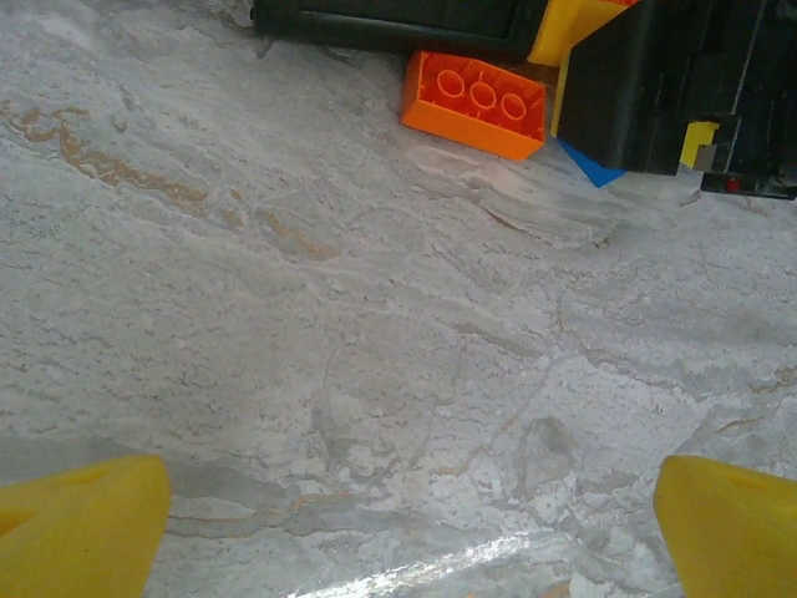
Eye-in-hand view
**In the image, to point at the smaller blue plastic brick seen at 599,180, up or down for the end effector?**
Up.

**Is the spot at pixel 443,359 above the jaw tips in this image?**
Yes.

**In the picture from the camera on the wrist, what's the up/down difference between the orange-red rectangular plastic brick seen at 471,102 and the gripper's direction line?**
Up 6cm.

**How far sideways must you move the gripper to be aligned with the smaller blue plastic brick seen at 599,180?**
Right 10cm.

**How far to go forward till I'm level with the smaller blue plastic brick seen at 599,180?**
19cm.

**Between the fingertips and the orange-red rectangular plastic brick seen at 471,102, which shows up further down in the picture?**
The fingertips.

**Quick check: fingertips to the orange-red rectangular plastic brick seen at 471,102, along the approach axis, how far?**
16cm.

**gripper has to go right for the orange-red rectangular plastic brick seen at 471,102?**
Yes.

